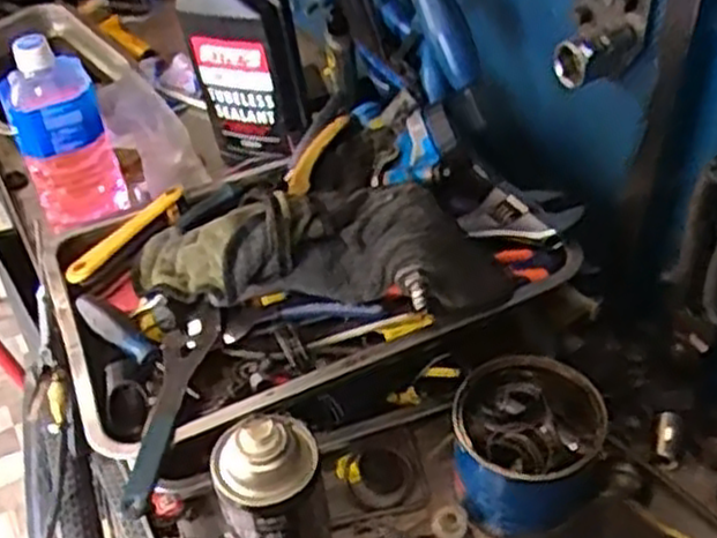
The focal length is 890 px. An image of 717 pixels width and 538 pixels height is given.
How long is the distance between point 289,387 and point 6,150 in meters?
0.589

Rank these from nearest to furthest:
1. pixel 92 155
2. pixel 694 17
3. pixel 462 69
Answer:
1. pixel 694 17
2. pixel 462 69
3. pixel 92 155

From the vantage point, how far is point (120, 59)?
1178 mm

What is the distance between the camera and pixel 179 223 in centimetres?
75.7

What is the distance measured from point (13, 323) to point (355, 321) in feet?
5.220

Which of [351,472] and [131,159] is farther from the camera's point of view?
[131,159]

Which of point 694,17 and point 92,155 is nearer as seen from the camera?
point 694,17

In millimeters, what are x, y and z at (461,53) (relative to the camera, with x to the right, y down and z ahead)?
(81, -170, 724)

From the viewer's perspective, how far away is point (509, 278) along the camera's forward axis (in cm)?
66.6

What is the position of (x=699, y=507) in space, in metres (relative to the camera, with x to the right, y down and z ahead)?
(0.245, 0.172, 0.646)

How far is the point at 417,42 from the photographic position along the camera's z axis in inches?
32.50

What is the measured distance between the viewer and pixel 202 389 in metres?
0.659

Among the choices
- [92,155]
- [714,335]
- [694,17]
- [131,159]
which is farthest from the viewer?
[131,159]

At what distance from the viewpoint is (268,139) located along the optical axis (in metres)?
0.928

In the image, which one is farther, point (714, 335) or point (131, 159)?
point (131, 159)

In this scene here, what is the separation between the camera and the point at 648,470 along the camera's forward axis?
0.667 meters

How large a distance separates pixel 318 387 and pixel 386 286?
0.296 feet

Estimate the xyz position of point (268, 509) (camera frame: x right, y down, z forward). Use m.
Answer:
(-0.051, 0.137, 0.500)

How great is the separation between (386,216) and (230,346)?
0.529ft

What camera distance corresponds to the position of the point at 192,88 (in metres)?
1.099

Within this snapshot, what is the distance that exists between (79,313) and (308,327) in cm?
18.3

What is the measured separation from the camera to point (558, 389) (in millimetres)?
623

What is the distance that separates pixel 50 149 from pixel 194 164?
0.170 metres
